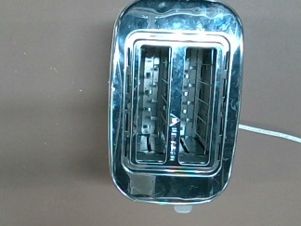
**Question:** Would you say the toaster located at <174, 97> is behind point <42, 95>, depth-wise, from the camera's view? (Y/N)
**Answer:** N.

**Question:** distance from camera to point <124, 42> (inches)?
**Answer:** Approximately 16.2 in.

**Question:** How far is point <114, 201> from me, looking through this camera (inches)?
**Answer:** Approximately 24.7 in.

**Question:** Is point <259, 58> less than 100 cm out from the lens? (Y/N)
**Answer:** Y.

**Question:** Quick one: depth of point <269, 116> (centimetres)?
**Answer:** Approximately 61.4 cm.

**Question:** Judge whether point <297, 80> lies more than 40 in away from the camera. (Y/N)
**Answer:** N.

